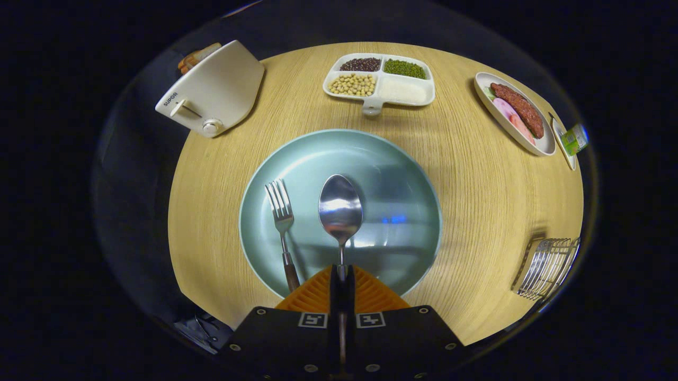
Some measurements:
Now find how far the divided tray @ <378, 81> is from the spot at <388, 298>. 286 millimeters
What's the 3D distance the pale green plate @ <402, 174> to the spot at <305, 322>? 161 millimeters
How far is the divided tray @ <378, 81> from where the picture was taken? 194 millimeters
